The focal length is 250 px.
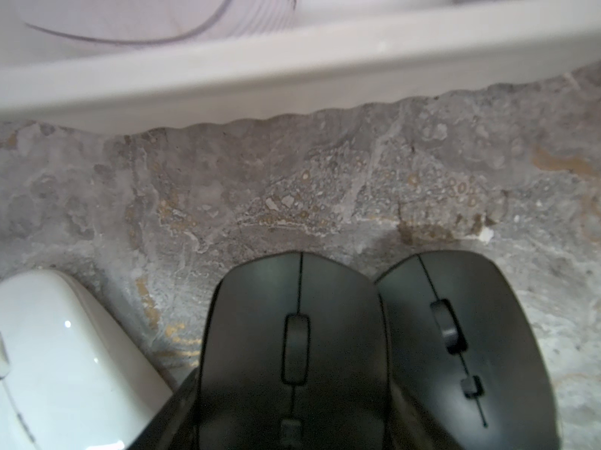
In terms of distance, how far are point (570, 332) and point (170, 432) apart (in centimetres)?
16.2

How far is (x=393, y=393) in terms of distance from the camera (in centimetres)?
7.6

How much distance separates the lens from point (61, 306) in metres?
0.092

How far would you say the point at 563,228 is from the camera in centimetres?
11.0

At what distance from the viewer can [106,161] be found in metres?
0.099

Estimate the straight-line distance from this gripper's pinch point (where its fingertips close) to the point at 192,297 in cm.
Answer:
5.0

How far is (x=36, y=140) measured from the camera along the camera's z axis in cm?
9.7

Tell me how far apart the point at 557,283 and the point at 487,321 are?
0.161 ft

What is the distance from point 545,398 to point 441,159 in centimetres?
8.6

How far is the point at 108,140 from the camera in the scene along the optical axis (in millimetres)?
99

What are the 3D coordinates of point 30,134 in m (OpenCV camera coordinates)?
(-0.108, -0.034, 0.097)

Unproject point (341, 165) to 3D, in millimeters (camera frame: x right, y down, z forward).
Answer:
(16, -22, 103)

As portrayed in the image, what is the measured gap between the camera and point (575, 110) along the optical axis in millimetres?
104

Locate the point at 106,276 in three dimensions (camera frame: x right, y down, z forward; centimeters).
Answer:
(-8.4, 2.1, 10.5)

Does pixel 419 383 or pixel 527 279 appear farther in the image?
pixel 527 279

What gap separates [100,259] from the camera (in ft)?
0.341

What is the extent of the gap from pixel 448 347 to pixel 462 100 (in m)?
0.087

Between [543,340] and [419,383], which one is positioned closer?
[419,383]

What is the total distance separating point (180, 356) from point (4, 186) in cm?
9.9

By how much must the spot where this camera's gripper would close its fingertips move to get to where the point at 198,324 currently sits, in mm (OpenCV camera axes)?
(-41, -11, 15)

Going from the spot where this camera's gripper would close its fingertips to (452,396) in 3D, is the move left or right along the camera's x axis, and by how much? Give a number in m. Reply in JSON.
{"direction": "right", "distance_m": 0.055}

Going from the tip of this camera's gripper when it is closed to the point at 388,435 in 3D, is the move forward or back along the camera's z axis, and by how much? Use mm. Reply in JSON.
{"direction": "back", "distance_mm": 26}

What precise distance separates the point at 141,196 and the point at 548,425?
0.167m

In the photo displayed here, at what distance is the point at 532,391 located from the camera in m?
0.089
